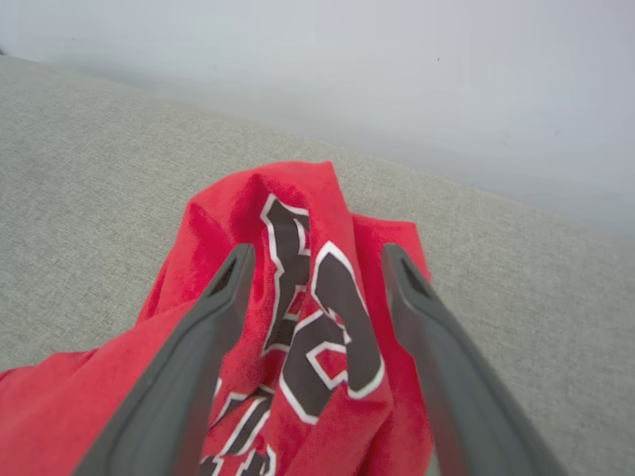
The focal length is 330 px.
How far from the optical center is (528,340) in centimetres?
17.8

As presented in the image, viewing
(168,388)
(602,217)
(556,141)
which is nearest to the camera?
(168,388)

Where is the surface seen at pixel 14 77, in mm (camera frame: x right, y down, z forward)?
(-319, -169, 317)

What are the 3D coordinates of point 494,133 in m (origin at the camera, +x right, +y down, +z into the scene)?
(0.183, -0.109, 0.333)

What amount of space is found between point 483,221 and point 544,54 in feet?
0.528

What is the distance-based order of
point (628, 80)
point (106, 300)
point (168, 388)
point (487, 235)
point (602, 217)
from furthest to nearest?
point (602, 217), point (628, 80), point (487, 235), point (106, 300), point (168, 388)

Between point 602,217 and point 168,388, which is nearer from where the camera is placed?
point 168,388

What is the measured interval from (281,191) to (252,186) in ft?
0.044

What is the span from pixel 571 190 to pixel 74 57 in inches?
29.30

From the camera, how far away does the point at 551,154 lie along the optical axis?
327 millimetres

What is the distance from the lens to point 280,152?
0.260 metres

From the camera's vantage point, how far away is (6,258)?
0.640ft

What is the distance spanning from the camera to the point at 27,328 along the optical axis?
172mm

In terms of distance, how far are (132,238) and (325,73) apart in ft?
0.879

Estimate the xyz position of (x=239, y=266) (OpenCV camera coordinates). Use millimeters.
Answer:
(-23, 8, 95)

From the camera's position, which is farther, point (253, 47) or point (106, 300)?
point (253, 47)

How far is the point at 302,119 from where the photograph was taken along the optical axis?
1.377 ft

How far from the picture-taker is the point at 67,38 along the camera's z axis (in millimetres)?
480

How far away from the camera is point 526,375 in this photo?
0.549ft

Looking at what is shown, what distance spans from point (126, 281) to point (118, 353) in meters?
0.066

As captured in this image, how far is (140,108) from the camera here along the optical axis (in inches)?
11.31

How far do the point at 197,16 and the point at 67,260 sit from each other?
12.43 inches
